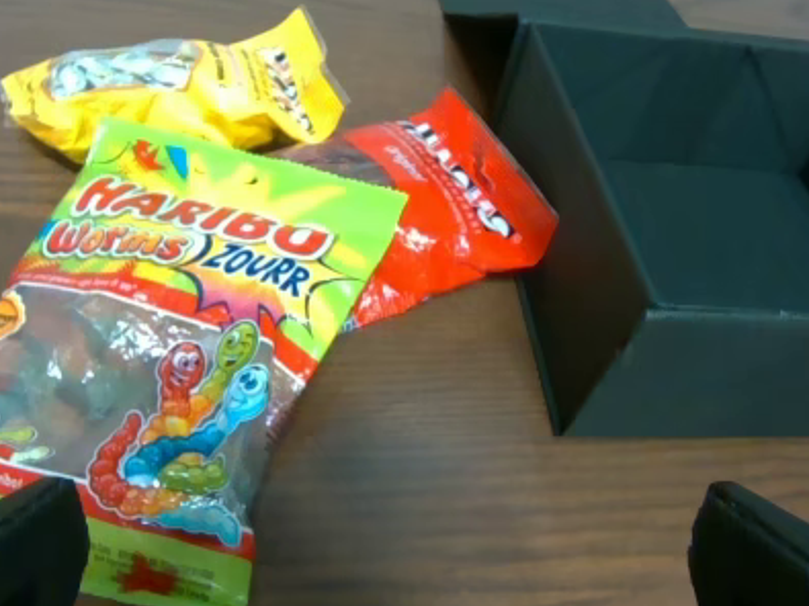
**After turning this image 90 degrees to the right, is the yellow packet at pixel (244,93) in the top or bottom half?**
Top.

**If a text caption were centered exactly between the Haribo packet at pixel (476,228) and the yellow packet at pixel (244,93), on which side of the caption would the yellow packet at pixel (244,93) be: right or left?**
Left.

